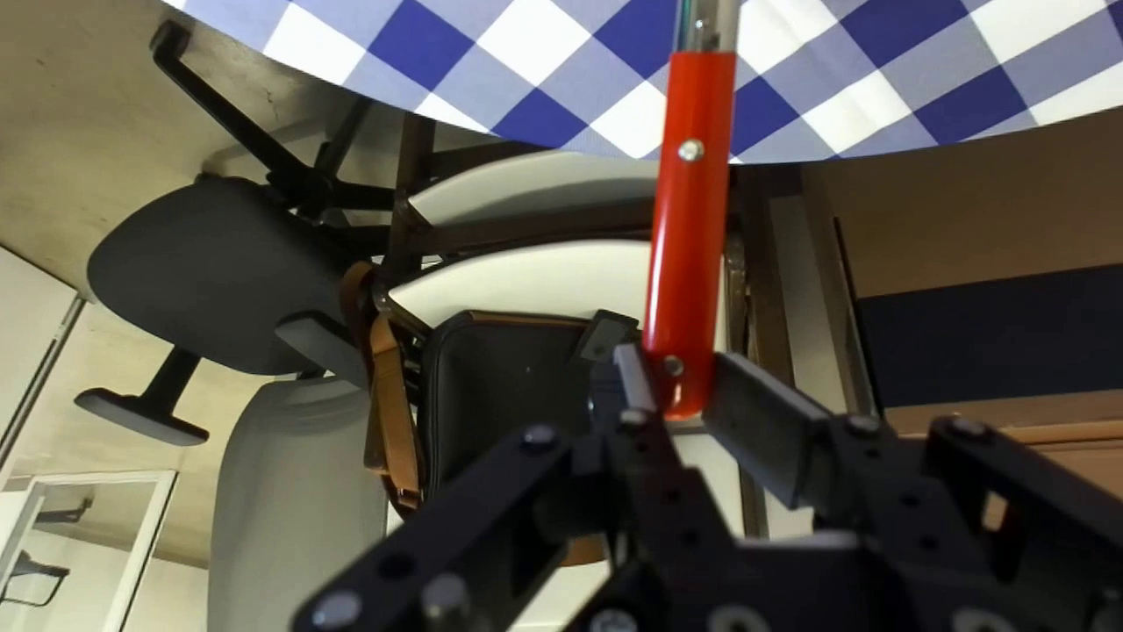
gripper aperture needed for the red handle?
It's about 17 millimeters across.
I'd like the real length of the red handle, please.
I'd say 89 millimeters.
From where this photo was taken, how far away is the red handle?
Maybe 155 millimeters.
